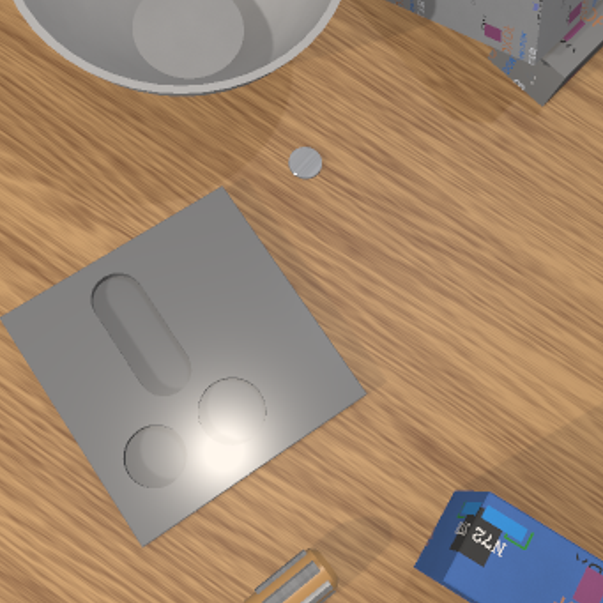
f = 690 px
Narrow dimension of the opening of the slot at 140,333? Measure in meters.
0.026 m
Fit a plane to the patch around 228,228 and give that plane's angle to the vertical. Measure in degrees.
90 degrees
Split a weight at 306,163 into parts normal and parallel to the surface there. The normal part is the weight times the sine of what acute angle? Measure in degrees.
90 degrees
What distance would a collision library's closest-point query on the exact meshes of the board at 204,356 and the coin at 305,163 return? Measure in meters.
0.037 m
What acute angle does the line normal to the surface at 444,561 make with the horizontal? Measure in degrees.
1 degree
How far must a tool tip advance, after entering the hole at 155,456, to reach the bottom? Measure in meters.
0.005 m
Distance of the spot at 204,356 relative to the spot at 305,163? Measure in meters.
0.119 m
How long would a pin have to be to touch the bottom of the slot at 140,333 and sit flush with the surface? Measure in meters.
0.005 m
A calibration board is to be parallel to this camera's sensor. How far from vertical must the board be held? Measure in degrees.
74 degrees
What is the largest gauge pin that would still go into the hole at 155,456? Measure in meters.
0.030 m
